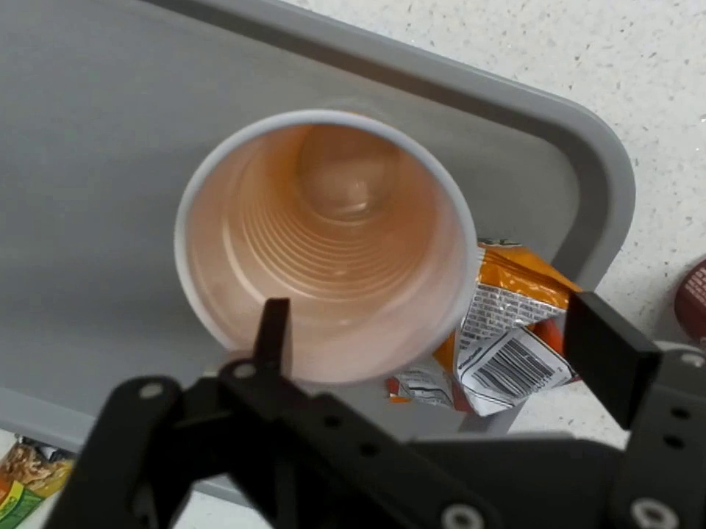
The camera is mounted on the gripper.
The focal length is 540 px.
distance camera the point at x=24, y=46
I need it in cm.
About 25.7 centimeters.
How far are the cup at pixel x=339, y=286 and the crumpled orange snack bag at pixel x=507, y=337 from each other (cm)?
I'd say 9.0 centimeters.
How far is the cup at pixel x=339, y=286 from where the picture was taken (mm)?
Around 230 millimeters.
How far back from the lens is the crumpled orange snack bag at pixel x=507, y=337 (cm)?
It's 26.1 centimeters away.
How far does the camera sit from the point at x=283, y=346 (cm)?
Estimated at 13.0 centimeters.
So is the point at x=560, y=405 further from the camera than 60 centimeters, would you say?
No.
